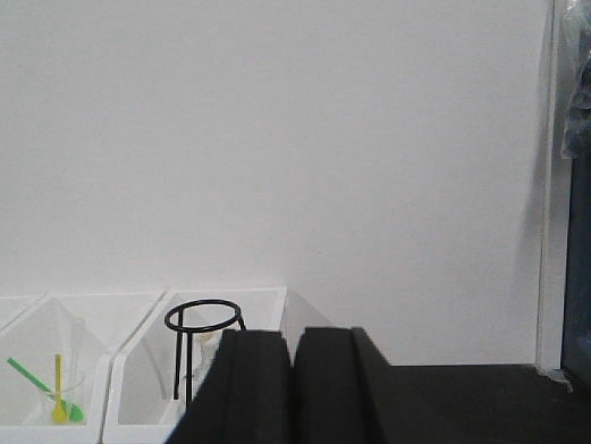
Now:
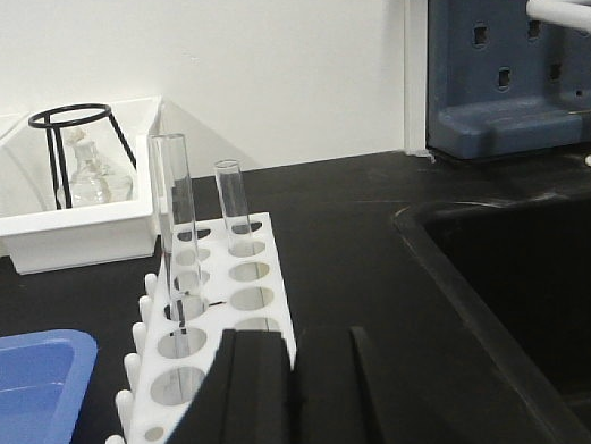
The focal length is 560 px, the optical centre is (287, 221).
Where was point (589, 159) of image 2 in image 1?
out of view
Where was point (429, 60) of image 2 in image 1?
[568, 280]
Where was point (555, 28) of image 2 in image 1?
out of view
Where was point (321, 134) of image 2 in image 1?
[444, 339]
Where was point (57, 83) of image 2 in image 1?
[193, 268]
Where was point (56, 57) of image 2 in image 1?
[196, 245]
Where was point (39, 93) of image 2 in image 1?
[176, 275]
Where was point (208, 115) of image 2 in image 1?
[329, 308]
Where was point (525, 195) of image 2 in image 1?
out of view
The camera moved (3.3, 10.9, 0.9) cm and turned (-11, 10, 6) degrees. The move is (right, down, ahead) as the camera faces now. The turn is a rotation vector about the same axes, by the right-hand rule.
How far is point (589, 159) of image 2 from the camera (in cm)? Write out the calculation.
Same point in image 1: out of view, so can't triangulate
Depth ≈ 65.3 cm
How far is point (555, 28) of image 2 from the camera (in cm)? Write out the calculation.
Same point in image 1: out of view, so can't triangulate
Depth ≈ 70.2 cm
